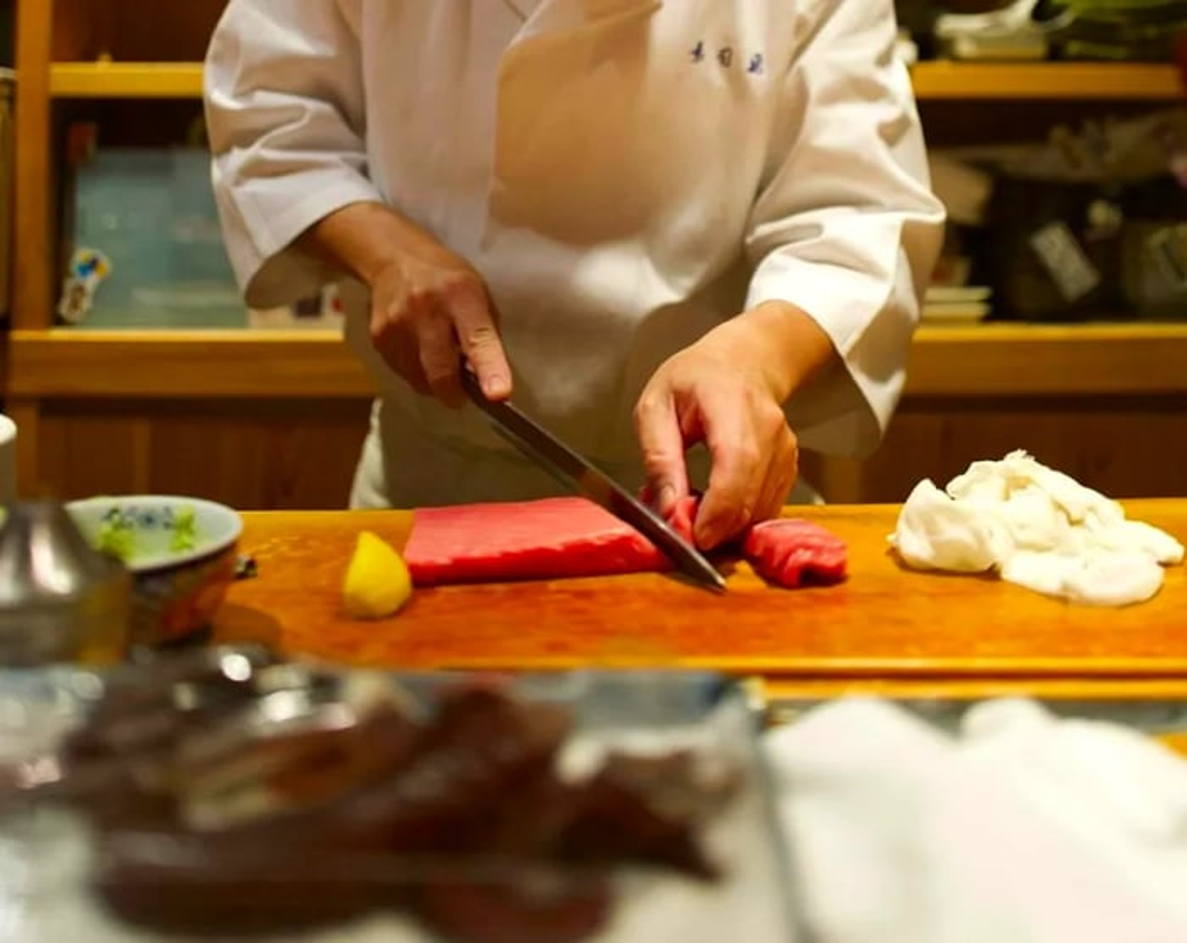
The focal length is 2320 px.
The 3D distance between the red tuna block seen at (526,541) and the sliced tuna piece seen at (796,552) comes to 0.18 m.
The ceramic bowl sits 1.40 m from the camera.
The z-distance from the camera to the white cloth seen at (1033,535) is 1.58 m.
